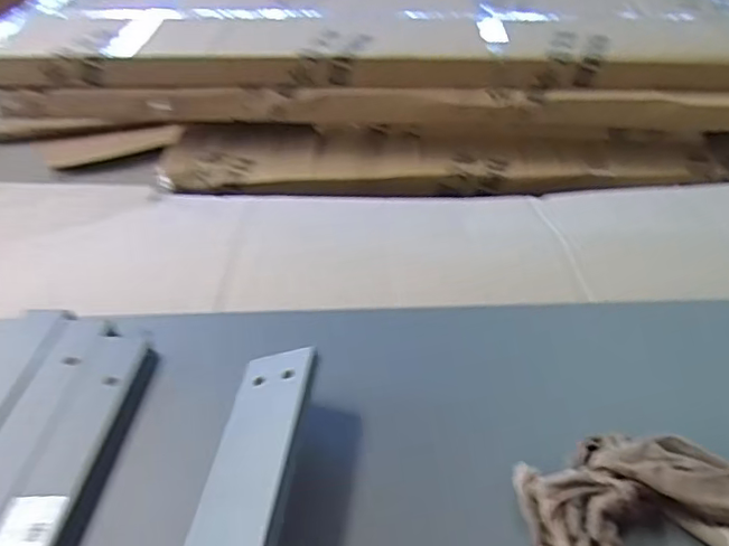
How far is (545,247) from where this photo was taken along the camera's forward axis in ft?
2.809

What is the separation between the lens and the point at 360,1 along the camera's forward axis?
150.3 centimetres

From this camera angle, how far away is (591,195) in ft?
3.334

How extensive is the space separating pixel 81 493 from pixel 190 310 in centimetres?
26.9

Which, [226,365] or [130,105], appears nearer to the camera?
[226,365]

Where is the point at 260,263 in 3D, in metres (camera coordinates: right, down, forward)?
(-0.137, -0.012, 0.888)

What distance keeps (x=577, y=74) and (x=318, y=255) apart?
70.2 centimetres

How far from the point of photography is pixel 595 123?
1.289m

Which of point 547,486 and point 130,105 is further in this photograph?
point 130,105

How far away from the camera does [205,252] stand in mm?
913

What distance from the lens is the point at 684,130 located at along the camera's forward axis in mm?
1301

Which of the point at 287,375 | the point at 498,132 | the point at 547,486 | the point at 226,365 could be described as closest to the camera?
the point at 547,486

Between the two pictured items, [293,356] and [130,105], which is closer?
[293,356]

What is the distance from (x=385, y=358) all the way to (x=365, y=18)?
89.7 centimetres

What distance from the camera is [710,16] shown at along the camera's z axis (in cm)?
145.4

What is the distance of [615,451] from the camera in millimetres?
535

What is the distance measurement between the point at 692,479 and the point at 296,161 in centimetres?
99.6

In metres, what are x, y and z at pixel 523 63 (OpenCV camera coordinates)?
(0.316, -0.414, 1.270)

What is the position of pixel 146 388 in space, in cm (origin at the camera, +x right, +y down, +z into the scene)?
(-21.3, 11.5, 65.8)

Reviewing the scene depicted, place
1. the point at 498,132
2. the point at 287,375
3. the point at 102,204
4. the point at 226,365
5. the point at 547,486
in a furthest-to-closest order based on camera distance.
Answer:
1. the point at 498,132
2. the point at 102,204
3. the point at 226,365
4. the point at 287,375
5. the point at 547,486

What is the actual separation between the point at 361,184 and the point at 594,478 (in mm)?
876

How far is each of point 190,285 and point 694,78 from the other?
1.075 metres

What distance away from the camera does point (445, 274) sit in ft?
2.717
